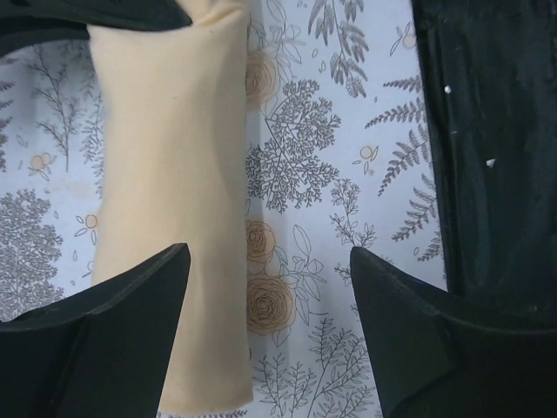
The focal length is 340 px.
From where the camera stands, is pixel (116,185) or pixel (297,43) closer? Checking pixel (116,185) against pixel (297,43), the one with less depth is pixel (116,185).
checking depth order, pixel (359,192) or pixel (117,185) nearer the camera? Of pixel (359,192) and pixel (117,185), the one in front from the camera's view is pixel (117,185).
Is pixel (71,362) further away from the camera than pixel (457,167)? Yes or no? No
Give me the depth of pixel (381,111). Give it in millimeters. Seen from the camera, pixel (381,111) lies at a depth of 211 millimeters.
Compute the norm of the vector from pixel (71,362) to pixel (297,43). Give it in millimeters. From pixel (71,362) to pixel (297,43) it is 214 millimeters.
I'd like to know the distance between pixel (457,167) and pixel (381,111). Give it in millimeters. The distance separating pixel (457,167) and pixel (381,111) is roughly 57 millimeters.
